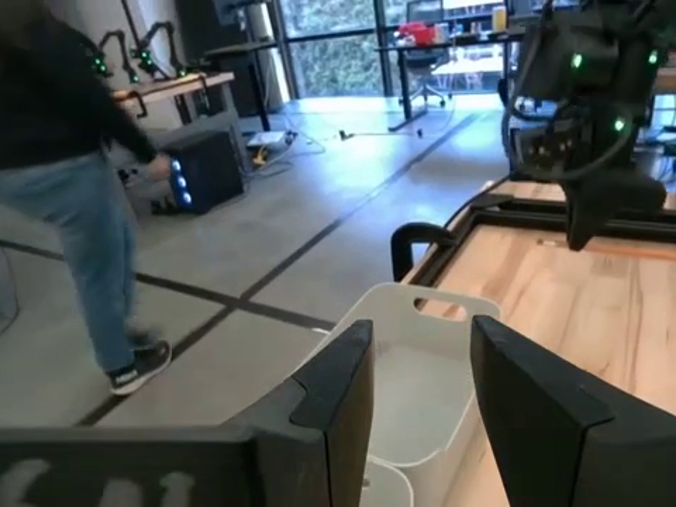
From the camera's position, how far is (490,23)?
13.023ft

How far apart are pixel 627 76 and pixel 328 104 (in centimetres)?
522.8

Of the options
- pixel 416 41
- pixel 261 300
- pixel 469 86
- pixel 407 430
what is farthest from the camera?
pixel 469 86

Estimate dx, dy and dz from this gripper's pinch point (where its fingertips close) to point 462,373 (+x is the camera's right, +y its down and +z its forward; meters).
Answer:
(0.107, 0.102, 0.343)

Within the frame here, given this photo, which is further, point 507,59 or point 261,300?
point 507,59

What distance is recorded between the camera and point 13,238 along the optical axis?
359.8cm

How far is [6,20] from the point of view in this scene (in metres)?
1.161

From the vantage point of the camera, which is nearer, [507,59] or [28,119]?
[28,119]

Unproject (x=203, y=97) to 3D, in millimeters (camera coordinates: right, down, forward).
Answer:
(-1039, -1215, 3665)

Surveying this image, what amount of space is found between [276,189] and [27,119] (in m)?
2.381

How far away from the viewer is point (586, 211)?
43.9cm

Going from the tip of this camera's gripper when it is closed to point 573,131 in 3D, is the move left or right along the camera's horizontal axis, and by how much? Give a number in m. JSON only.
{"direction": "right", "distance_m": 0.202}

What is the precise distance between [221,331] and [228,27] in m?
2.926

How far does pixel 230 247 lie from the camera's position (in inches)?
111.02

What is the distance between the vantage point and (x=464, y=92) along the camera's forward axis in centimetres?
483.1

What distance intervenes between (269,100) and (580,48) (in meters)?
5.205

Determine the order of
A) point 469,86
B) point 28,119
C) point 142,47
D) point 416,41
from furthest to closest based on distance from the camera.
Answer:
point 469,86
point 416,41
point 142,47
point 28,119

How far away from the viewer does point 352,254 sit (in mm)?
2482

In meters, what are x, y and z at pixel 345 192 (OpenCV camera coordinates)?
(0.064, -0.441, 3.308)

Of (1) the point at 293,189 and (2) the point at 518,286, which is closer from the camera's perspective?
(2) the point at 518,286

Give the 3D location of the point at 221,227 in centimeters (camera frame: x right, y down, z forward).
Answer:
(-76.3, -17.2, 311.1)

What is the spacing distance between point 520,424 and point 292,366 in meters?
1.748

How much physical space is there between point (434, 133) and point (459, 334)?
159.37 inches

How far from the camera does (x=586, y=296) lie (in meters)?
0.524

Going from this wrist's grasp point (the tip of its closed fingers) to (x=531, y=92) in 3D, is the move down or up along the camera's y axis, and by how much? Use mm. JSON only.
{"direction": "up", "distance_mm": 164}

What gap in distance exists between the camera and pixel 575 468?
0.189ft

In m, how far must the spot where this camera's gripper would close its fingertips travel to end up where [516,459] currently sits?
0.037
